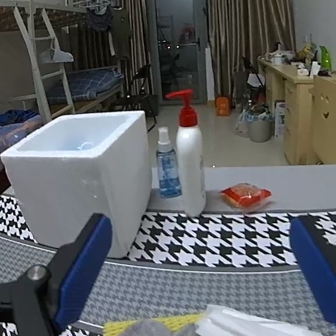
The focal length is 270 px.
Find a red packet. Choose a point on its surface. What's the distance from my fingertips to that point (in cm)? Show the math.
Where the fingertips would meet: at (202, 219), depth ≈ 12.9 cm
Red packet: at (245, 195), depth ≈ 43.7 cm
Forward = object depth − fingertip depth = 43.7 − 12.9 = 30.8 cm
Right of the fingertips ≈ 7.4 cm
Down from the fingertips ≈ 4.6 cm
Distance = √(forward² + right² + down²) = √(30.8² + 7.4² + 4.6²) = 32.0 cm
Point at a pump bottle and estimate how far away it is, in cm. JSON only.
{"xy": [191, 163], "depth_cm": 39.5}
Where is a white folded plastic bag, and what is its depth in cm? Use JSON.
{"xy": [261, 334], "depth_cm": 19.9}
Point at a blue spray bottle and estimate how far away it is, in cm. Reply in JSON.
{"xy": [167, 166], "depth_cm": 46.7}
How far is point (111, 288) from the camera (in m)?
0.29
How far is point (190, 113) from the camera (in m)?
0.39
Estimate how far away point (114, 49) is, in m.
3.31
